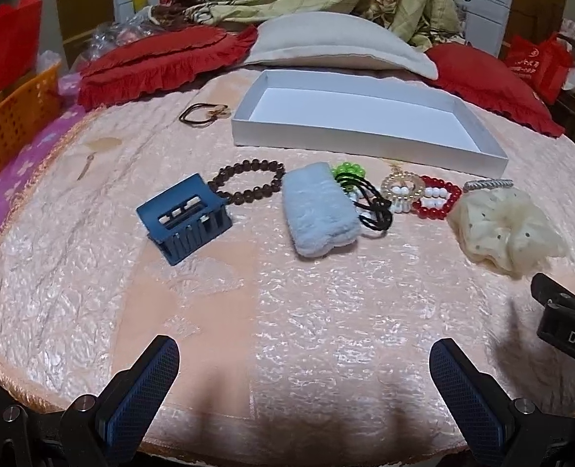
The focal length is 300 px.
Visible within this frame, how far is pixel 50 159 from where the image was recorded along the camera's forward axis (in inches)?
13.93

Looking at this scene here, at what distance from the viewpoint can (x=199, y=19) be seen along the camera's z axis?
823 millimetres

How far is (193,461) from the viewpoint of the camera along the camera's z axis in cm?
13.1

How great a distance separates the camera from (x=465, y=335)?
0.582 ft

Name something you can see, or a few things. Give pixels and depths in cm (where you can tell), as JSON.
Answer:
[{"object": "brown bead bracelet", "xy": [247, 181]}, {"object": "beige pillow", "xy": [336, 45], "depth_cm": 51.2}, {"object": "cream dotted scrunchie", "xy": [508, 226], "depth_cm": 21.3}, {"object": "empty white box", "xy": [367, 116], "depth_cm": 40.0}, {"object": "dark hair tie", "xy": [202, 114]}, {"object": "light blue fluffy scrunchie", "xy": [319, 214], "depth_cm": 21.0}]

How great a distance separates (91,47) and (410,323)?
1.118 meters

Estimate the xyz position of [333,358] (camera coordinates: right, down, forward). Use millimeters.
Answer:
(28, 76, 171)

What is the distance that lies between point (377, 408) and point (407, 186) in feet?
0.663

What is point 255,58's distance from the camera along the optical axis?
0.514m

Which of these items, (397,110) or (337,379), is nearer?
(337,379)

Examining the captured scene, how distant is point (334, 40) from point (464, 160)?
376 millimetres

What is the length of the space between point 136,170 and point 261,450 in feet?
0.982

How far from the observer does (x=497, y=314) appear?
187 millimetres

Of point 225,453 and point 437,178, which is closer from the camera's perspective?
point 225,453

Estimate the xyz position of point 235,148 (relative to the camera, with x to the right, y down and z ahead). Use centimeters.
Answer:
(-5.9, -9.7, 33.4)

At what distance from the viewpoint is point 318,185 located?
0.764 ft

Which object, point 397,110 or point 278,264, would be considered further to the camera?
point 397,110

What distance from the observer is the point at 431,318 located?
188mm
